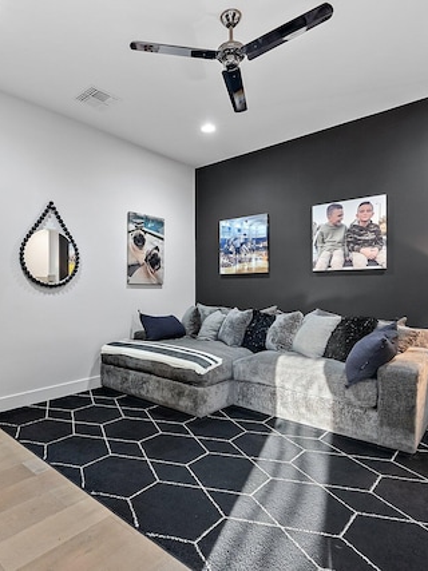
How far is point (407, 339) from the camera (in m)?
3.118
